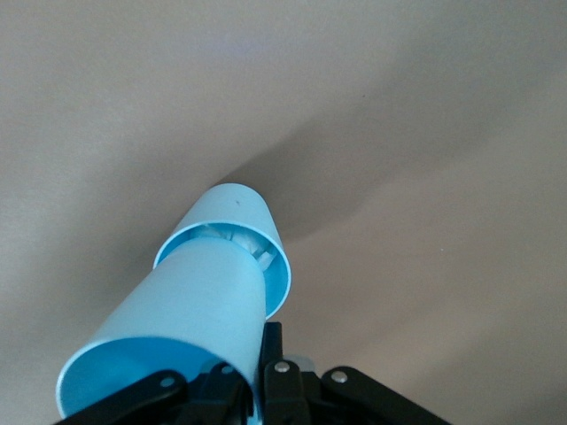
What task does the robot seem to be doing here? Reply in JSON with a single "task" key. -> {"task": "nesting one cup into another"}
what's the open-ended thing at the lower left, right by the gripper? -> It's a light blue cup.
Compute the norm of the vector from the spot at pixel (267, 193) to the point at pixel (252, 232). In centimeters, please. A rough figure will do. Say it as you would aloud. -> seven centimetres
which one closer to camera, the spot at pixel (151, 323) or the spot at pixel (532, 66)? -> the spot at pixel (151, 323)
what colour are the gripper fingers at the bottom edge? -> The gripper fingers are black.
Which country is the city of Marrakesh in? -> Morocco
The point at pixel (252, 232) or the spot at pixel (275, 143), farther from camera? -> the spot at pixel (275, 143)
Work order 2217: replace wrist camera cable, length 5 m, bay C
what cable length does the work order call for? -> 5 m
